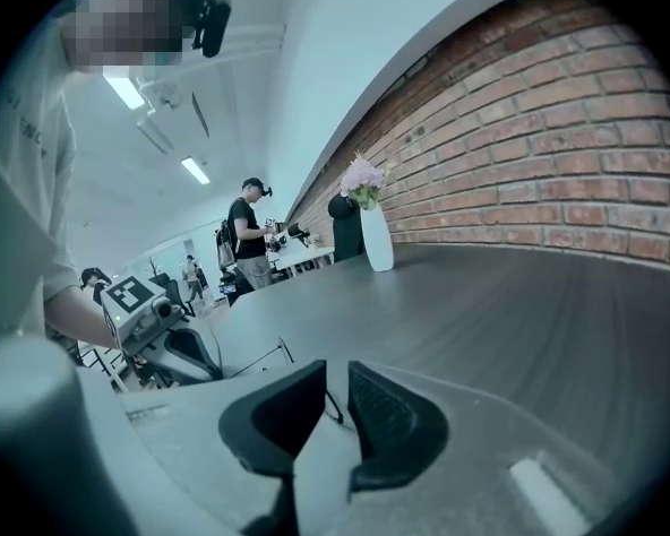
What is the distance between the camera and the point at (266, 338)? Roughly is fine. Say it as you would aloud.
Answer:
twelve inches
Judging from the image, how far is the point at (364, 227) from the point at (380, 216)? Roughly is fine. Say it as you would aloud.
Answer:
two inches
Distance of the point at (380, 216) from the lens? Roughly is fine. Say it as you would aloud.
Answer:
eighteen inches
Of the point at (446, 336) and the point at (446, 275), is the latter farther from the camera?
Answer:
yes
